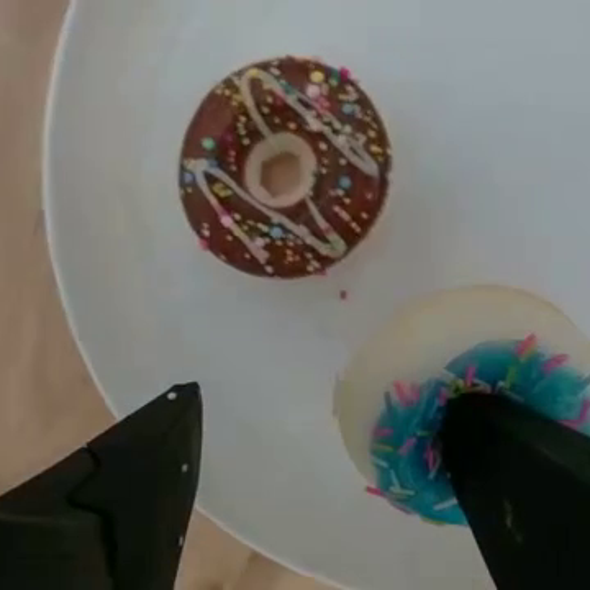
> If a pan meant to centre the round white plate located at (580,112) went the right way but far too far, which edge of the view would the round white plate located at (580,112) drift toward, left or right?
left
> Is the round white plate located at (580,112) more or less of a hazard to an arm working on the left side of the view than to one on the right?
less
